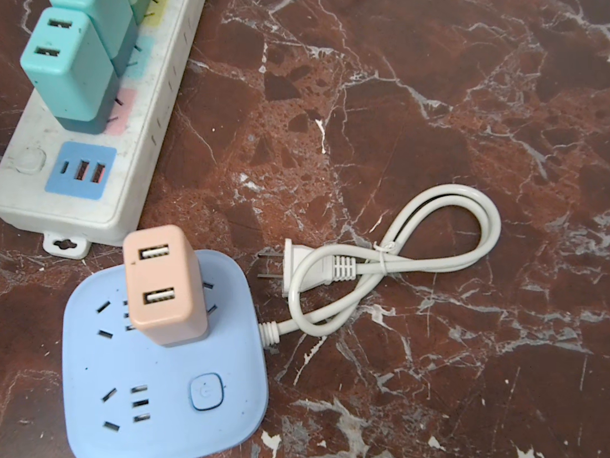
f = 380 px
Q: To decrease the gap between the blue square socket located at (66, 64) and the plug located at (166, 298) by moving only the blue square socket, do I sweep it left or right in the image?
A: right
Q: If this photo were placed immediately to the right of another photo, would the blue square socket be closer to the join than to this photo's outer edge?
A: yes
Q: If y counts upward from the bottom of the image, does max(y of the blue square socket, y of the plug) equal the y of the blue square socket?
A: yes
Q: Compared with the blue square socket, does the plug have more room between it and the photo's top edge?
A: yes
